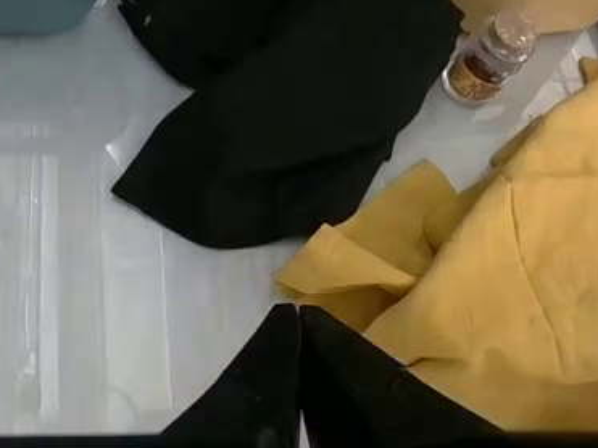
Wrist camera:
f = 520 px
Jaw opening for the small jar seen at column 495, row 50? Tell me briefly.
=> Best guess: 3.7 cm.
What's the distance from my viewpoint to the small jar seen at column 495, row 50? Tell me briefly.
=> Around 34.0 cm.
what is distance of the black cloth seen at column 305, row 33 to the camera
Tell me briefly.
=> 31.6 cm from the camera.
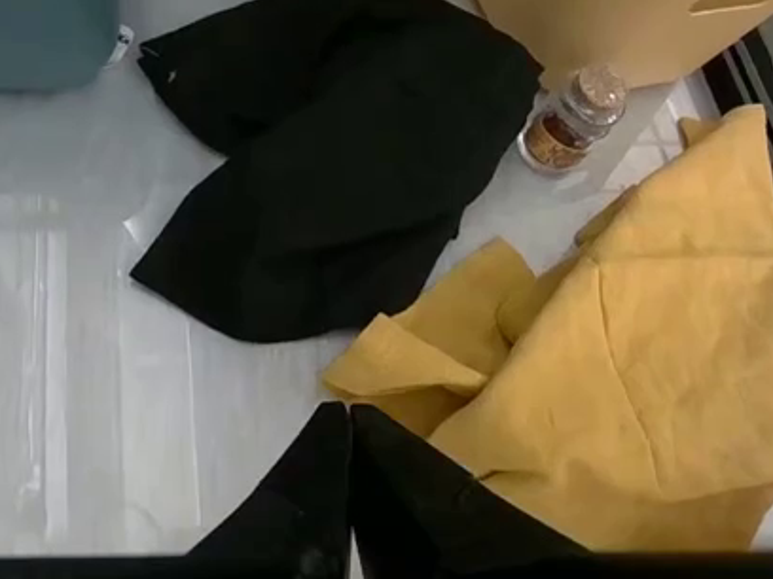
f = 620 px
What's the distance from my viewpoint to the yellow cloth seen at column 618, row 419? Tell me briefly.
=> Around 27.5 cm.
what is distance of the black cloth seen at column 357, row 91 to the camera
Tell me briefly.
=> 31.7 cm from the camera.
